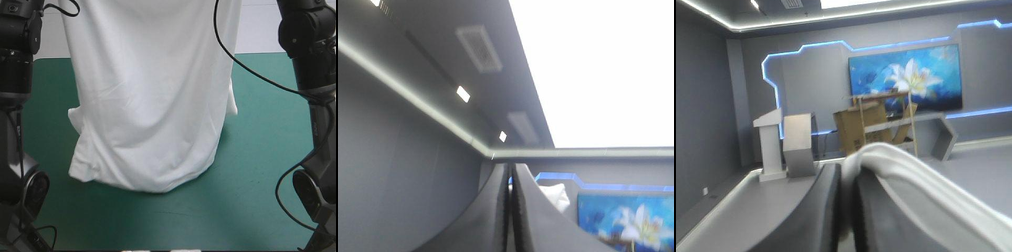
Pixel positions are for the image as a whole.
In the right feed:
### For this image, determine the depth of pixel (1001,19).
16.7 feet

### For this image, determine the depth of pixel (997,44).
16.7 feet

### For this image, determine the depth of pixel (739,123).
17.1 feet

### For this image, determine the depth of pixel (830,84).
16.8 feet

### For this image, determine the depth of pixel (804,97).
16.9 feet

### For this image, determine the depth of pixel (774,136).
15.7 feet

